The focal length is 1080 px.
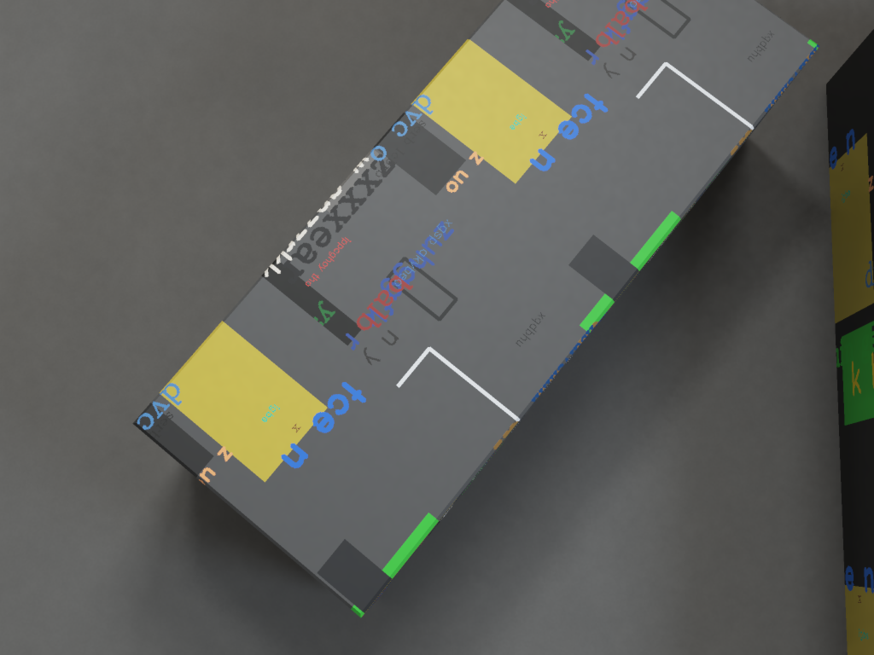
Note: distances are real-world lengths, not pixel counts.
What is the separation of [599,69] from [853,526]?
0.516 ft

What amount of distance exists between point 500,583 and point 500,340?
0.094 meters

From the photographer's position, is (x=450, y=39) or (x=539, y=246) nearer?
(x=539, y=246)

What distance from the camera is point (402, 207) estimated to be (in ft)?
0.929

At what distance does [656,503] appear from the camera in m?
0.337

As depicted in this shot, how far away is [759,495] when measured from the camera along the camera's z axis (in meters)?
0.337

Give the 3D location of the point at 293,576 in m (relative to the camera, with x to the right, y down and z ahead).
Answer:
(-0.044, 0.076, 0.332)

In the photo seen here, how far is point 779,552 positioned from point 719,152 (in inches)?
5.08

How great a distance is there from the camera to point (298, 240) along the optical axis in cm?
28.2

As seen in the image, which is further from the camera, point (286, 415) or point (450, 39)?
point (450, 39)

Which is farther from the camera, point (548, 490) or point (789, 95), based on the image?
point (789, 95)

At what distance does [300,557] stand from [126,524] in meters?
0.093

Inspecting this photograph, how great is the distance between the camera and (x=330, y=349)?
27.6cm

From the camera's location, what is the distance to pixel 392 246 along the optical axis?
11.07 inches

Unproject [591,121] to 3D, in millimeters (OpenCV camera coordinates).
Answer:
(41, -55, 288)

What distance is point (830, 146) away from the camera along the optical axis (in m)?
0.356

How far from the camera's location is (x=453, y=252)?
11.06 inches
